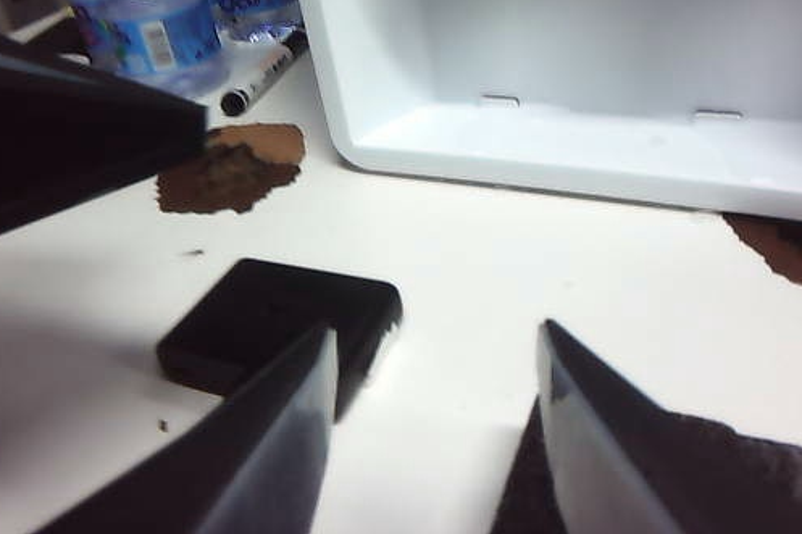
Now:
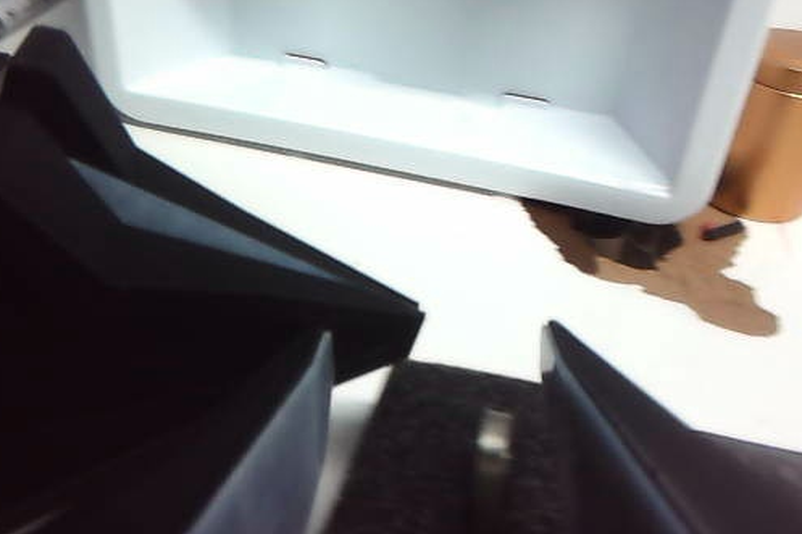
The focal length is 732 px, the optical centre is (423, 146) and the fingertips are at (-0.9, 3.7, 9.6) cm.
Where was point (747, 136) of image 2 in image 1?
out of view
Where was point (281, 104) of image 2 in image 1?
[485, 143]
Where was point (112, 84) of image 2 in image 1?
[342, 141]
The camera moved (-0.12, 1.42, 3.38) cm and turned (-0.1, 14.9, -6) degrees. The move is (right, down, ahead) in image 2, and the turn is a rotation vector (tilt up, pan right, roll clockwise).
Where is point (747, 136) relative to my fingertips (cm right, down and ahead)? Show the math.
In image 1: out of view, so can't triangulate
Depth ≈ 28.0 cm
Right of the camera = (x - centre x) · depth / focal length = (747 - 423) · 28.0 / 732 = 12.4 cm
Down from the camera = (y - centre y) · depth / focal length = (136 - 146) · 28.0 / 732 = -0.4 cm
From the fingertips = (right, down, depth) - fingertips = (12.4, -0.4, 28.0) - (-0.9, 3.7, 9.6) = (13.3, -4.1, 18.4) cm
Between the fingers? no
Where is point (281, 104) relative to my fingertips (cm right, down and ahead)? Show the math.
In image 1: (485, 143)
Lens distortion: small
With the camera's turn undone = (485, 143) rotated by (0.1, -14.9, 6) degrees = (294, 138)
Disparity in y = 138 - 104 = 34 px
Pixels from centre = 138 - 146 = -8 px
Depth = (focal length · move down - pixels from centre · move ahead) / disparity = (732 · 1.42 - (-8) · 3.38) / 34 = (1039.44 - (-27.04)) / 34 = 1066.48 / 34 = 31.4 cm
Right of the camera = (x - centre x) · depth / focal length = (281 - 423) · 31.4 / 732 = -6.1 cm
Down from the camera = (y - centre y) · depth / focal length = (104 - 146) · 31.4 / 732 = -1.8 cm
From the fingertips = (right, down, depth) - fingertips = (-6.1, -1.8, 31.4) - (-0.9, 3.7, 9.6) = (-5.2, -5.5, 21.8) cm
Between the fingers? no
